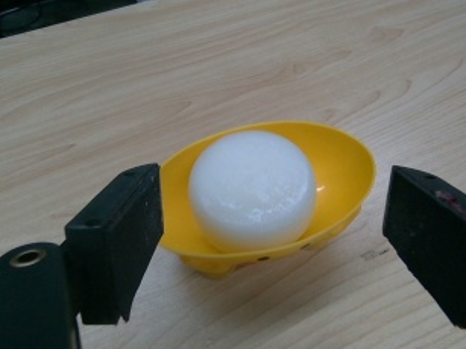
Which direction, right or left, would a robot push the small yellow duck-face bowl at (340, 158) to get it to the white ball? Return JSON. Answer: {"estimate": "left"}
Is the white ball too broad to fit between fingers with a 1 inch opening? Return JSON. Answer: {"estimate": true}
